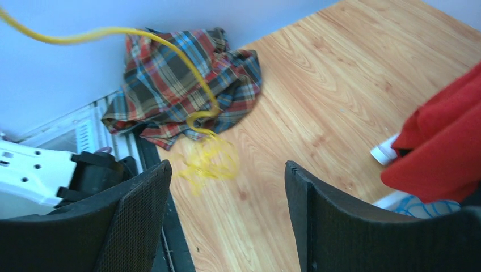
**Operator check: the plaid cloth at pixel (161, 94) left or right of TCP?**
left

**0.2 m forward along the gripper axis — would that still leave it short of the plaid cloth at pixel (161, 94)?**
yep

